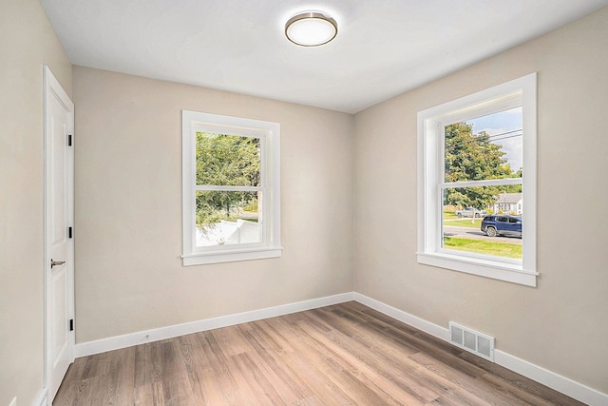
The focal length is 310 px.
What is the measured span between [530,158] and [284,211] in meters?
2.50

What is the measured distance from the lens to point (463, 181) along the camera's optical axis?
305 cm

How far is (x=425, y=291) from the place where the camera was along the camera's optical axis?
10.7ft

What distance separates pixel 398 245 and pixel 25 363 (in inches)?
129

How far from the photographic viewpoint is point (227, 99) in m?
3.46

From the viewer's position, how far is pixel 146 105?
3.04 metres

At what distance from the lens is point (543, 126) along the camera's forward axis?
7.59ft

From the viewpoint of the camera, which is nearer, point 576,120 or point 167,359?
point 576,120

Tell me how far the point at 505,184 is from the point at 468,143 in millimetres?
557

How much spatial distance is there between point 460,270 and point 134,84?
3.57m

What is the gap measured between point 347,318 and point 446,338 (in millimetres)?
1090

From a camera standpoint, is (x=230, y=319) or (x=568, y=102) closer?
(x=568, y=102)

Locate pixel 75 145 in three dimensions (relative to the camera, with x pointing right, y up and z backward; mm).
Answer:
(-2018, 512, -2742)

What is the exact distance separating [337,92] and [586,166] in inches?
91.2

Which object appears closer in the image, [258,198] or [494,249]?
[494,249]

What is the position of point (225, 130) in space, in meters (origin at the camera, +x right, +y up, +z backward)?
(-0.90, 0.83, -3.55)

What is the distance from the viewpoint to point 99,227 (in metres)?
2.83

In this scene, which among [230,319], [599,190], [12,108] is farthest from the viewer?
[230,319]

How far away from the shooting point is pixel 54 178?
225 cm

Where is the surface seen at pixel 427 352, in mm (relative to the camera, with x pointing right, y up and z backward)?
(1118, -1355, -2820)

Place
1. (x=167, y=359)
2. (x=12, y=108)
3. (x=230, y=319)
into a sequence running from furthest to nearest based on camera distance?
(x=230, y=319) > (x=167, y=359) > (x=12, y=108)

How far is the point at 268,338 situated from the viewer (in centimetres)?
315

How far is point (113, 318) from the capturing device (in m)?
2.89
